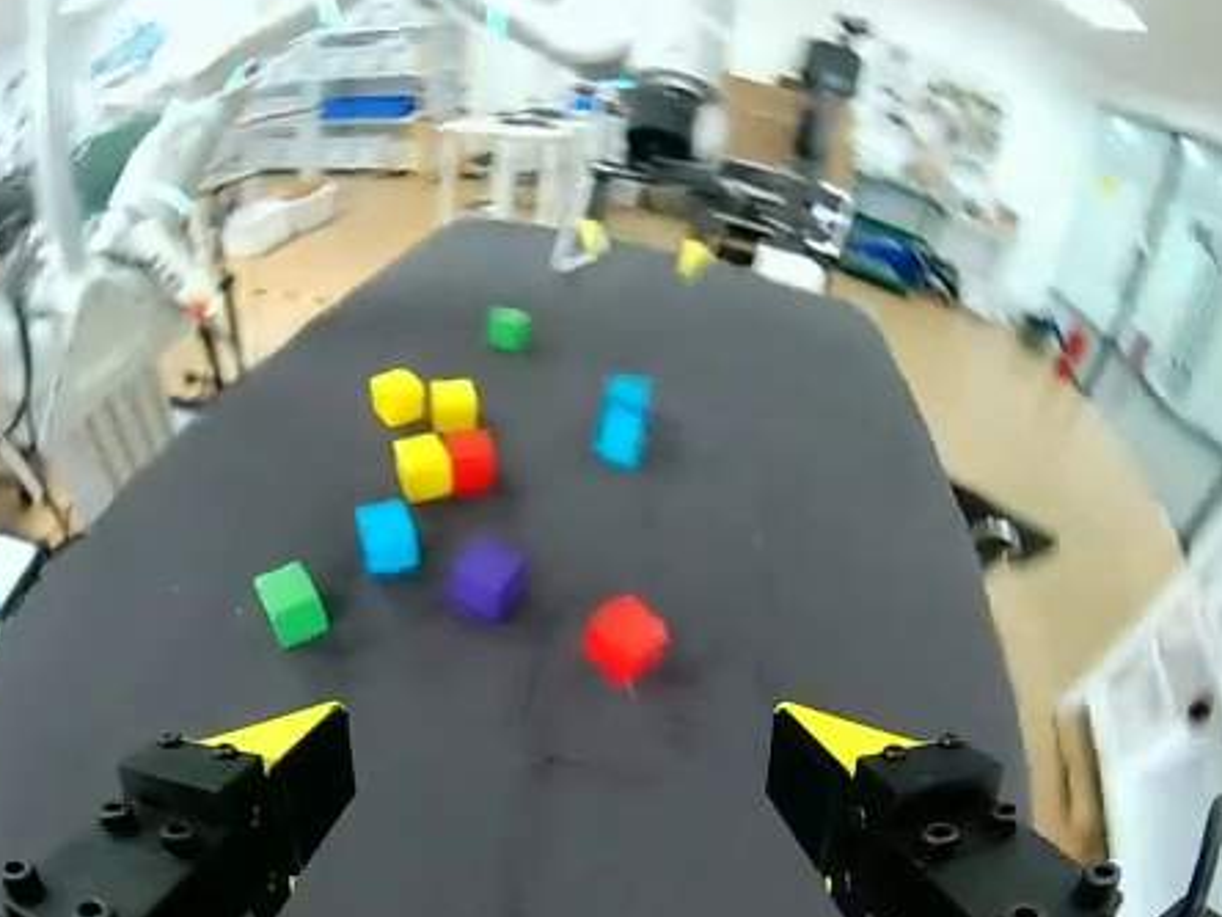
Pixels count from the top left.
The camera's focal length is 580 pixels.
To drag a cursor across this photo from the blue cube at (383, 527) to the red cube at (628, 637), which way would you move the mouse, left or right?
Right

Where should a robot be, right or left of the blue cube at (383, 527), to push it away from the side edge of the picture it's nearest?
Left

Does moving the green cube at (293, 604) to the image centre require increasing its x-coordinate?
Yes

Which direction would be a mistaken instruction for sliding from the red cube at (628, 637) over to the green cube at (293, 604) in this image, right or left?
Right

